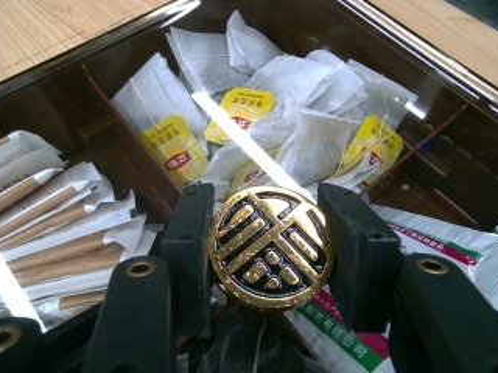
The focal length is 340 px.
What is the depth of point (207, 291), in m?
0.076
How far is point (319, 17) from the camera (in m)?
0.185
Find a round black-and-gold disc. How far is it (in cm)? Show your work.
Pixel: (271, 254)
Opposite edges: (254, 188), (285, 309)
Apparent span = √((285 − 254)² + (309 − 188)²) = 125 px
Real span ≈ 3.1 cm
Depth = focal length × real span ÷ apparent span = 340 × 3.1 ÷ 125 = 8.4 cm
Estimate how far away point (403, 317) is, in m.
0.068
